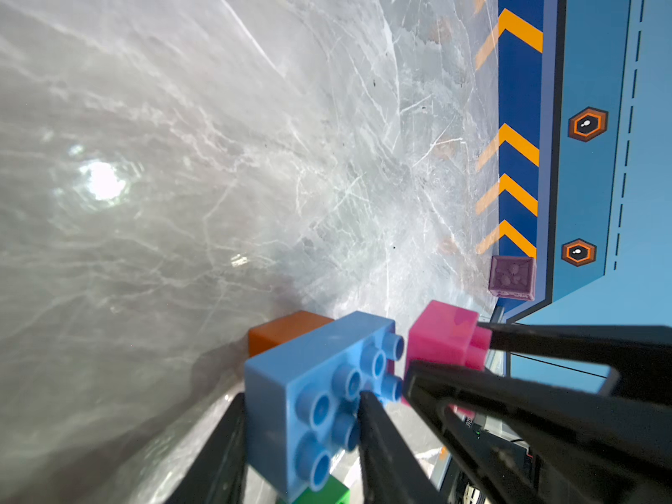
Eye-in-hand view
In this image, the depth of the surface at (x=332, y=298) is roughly 15.1 cm.
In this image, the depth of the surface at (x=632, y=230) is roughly 49.4 cm.
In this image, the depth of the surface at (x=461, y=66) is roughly 31.0 cm.
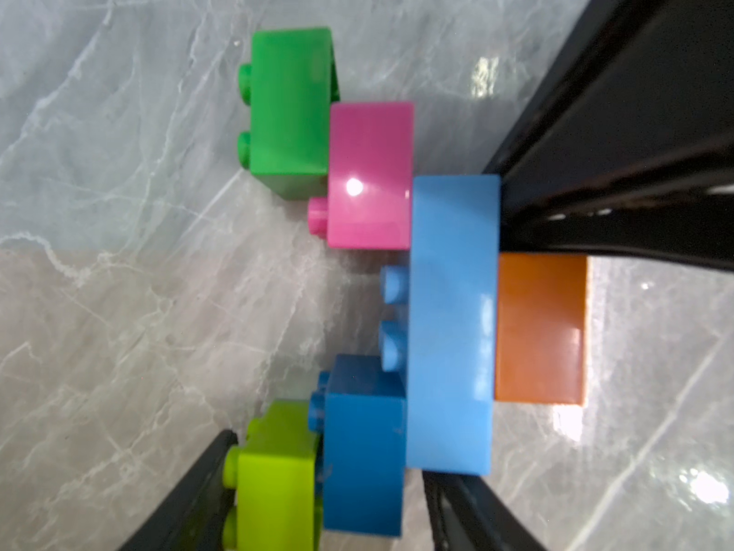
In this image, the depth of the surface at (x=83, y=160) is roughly 10.1 cm.
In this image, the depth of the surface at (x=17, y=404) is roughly 10.4 cm.
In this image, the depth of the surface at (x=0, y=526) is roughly 10.6 cm.
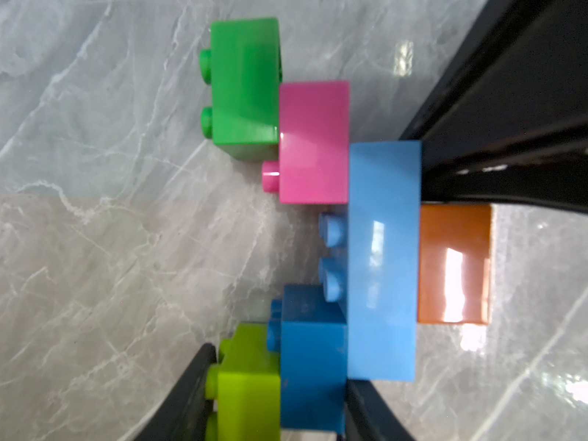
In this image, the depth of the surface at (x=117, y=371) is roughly 11.1 cm.
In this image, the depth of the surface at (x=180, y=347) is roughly 11.0 cm.
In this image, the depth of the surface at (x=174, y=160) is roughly 10.6 cm.
